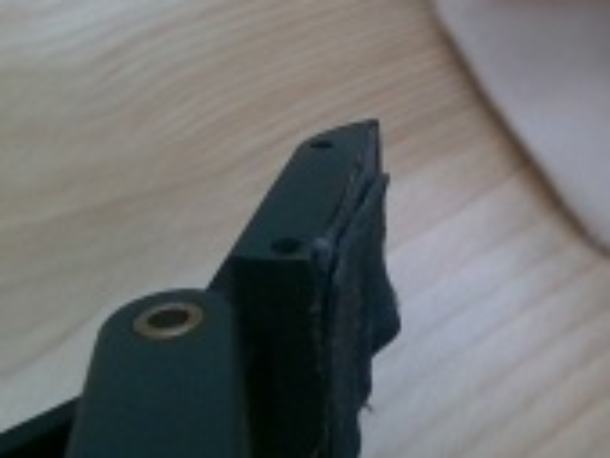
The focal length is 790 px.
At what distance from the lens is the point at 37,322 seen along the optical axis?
133mm

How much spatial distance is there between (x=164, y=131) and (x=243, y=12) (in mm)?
34

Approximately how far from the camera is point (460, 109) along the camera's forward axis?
163 millimetres

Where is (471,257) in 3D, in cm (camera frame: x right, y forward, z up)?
(3.1, 14.6, -0.6)

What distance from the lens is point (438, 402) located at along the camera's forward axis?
132mm

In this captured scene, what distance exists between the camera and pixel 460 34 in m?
0.170

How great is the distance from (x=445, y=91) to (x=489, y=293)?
1.86 inches

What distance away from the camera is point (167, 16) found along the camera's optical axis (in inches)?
6.54

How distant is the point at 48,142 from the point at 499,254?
0.083 metres

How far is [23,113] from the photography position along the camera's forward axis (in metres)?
0.152

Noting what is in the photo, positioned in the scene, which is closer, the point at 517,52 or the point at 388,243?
the point at 388,243

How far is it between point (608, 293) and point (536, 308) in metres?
0.016

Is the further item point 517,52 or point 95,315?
point 517,52

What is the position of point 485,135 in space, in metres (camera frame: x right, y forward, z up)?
(0.038, 0.160, 0.020)

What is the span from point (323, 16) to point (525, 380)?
0.089 meters

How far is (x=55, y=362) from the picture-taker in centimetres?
13.1

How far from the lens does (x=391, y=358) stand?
0.443ft

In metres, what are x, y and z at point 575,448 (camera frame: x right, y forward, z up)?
(0.046, 0.130, -0.038)

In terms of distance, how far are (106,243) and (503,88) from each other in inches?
3.34

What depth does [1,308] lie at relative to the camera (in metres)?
0.134
